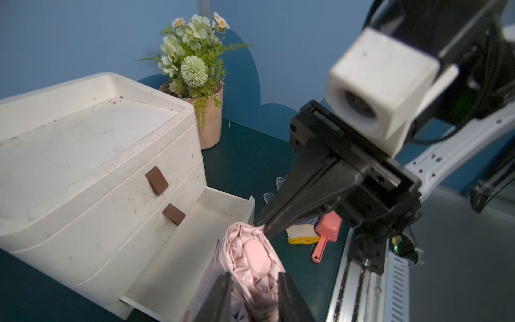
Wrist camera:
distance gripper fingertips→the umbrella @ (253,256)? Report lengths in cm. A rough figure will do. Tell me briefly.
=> From the fingertips, the distance to the umbrella @ (253,256) comes to 1 cm.
